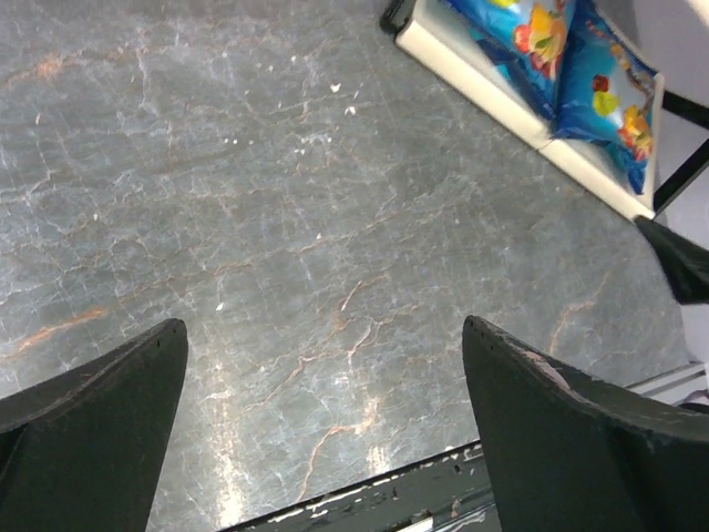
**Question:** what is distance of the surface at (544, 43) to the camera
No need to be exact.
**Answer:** Looks like 51 cm.

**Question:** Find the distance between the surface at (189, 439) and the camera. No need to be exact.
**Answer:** Roughly 33 cm from the viewpoint.

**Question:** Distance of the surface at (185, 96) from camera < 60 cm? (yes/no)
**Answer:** Yes

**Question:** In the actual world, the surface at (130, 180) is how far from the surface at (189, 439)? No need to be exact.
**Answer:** About 19 cm, straight-line.

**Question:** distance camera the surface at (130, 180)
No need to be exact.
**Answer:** Maybe 33 cm.

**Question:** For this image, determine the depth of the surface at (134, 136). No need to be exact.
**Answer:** Around 33 cm.

